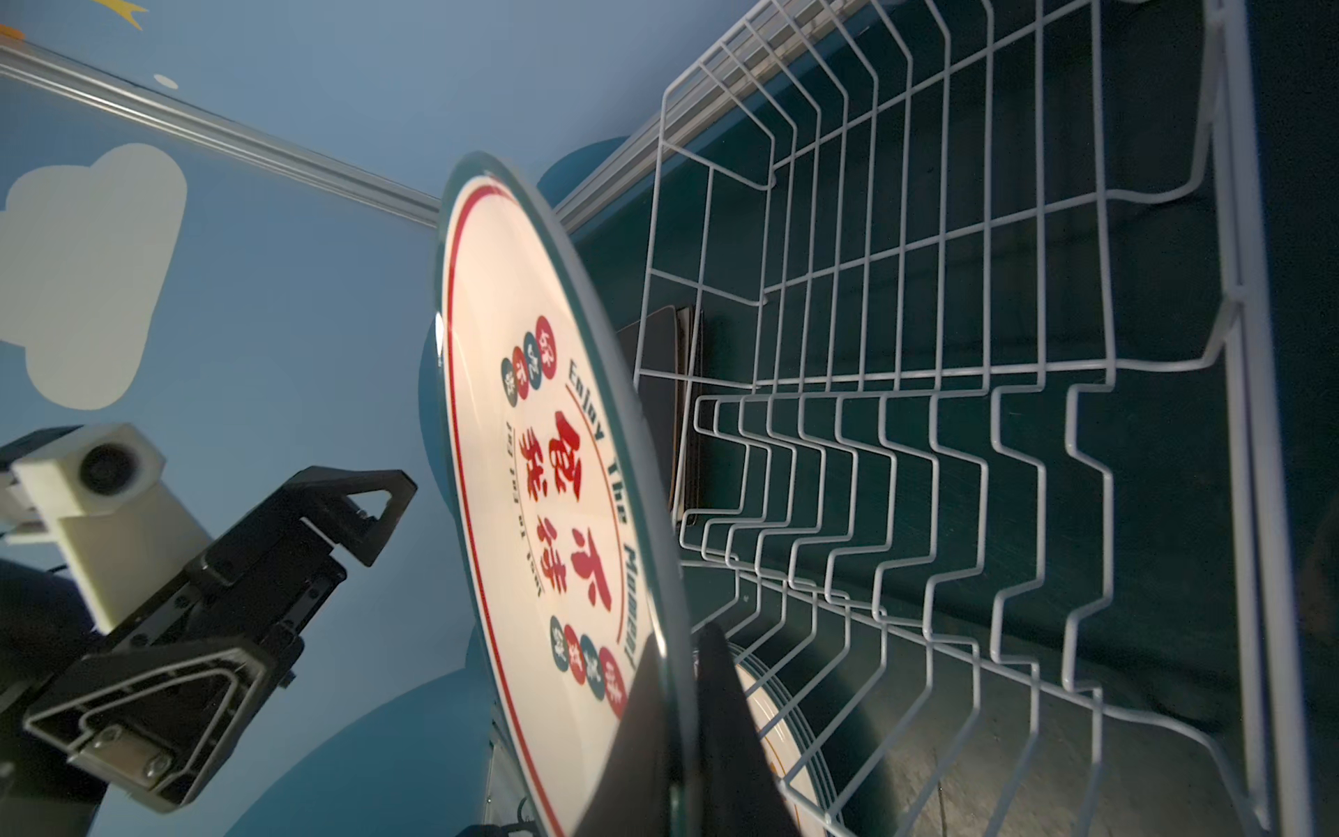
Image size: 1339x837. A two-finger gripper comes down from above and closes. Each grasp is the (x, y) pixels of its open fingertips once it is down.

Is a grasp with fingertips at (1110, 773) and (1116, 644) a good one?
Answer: Yes

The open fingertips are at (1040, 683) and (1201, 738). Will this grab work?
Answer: No

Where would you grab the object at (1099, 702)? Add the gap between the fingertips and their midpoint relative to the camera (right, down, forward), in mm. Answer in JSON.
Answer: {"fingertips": [[1052, 610], [1082, 764]], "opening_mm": 63, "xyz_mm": [193, 134, 229]}

